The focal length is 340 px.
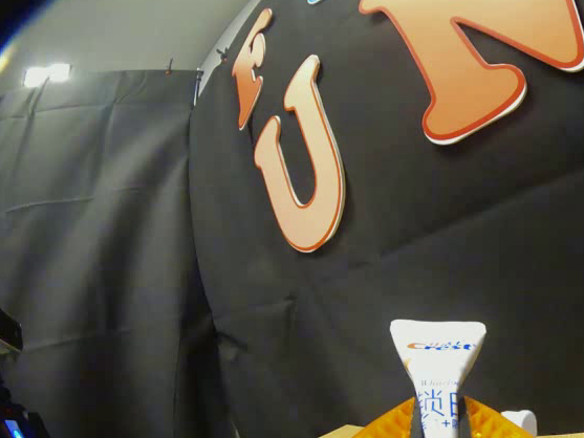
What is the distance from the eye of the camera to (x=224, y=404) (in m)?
0.727

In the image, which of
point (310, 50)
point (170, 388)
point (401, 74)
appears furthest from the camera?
point (170, 388)

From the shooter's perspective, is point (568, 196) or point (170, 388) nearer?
point (568, 196)

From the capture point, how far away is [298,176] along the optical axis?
54.7 centimetres

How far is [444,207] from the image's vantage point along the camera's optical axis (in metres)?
0.297

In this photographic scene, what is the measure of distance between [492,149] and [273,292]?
20.87 inches

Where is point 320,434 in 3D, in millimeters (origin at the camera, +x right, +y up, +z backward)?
(10, -492, -574)

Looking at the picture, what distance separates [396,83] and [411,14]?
0.336 feet

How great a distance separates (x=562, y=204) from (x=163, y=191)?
920mm

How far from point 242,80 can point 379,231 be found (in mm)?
667

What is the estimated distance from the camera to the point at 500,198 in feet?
0.796

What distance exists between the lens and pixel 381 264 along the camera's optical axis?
1.274 feet

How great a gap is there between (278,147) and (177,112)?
661 millimetres

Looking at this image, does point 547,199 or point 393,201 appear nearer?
point 547,199

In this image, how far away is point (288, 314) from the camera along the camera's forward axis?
64.0 cm

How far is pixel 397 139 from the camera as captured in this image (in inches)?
13.39

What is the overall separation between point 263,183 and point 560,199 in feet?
1.821

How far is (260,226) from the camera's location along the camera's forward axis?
70.9 centimetres

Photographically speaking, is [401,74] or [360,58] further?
[360,58]

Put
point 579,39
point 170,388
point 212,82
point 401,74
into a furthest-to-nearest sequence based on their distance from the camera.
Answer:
point 212,82 → point 170,388 → point 401,74 → point 579,39

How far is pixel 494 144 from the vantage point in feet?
0.792

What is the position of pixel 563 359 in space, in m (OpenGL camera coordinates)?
(0.220, -0.138, -0.194)

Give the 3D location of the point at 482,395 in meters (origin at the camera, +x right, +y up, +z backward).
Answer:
(0.187, -0.217, -0.273)
